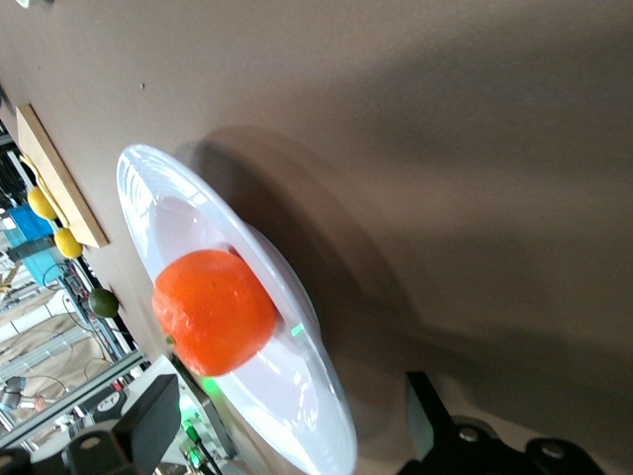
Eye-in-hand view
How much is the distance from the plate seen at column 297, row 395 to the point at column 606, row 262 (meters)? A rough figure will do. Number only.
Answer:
0.19
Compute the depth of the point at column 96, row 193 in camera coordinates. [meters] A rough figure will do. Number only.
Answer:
0.52
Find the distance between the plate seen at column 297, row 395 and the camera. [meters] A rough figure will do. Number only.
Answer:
0.23
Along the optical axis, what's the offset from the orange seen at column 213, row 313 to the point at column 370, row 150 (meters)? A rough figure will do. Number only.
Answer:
-0.07
